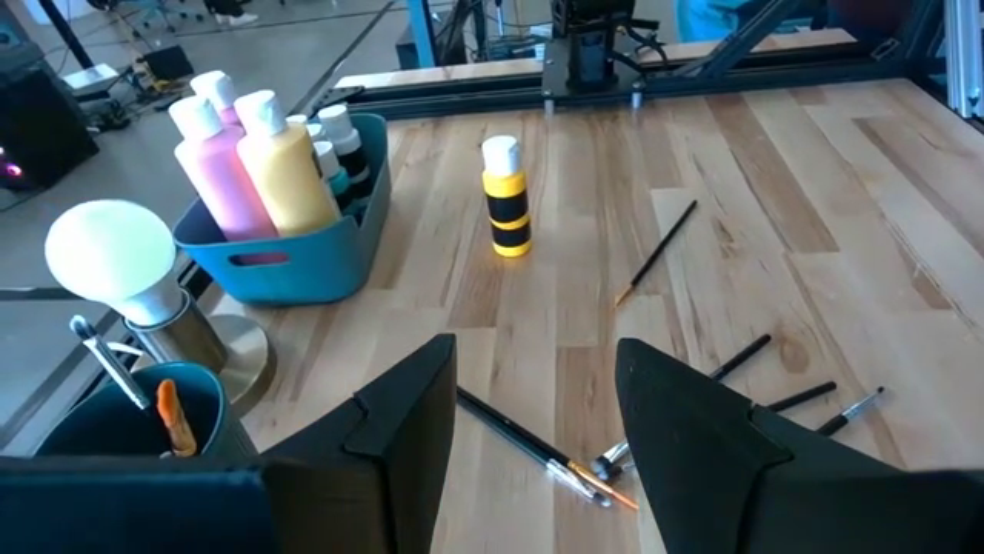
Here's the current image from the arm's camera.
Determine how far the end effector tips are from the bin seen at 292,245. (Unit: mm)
302 mm
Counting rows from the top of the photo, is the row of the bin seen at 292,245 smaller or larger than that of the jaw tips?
smaller
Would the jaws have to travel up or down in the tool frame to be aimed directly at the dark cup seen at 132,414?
down
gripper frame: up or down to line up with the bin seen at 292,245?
down
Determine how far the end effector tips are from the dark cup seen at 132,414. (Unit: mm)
229 mm
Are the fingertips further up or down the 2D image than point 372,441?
up
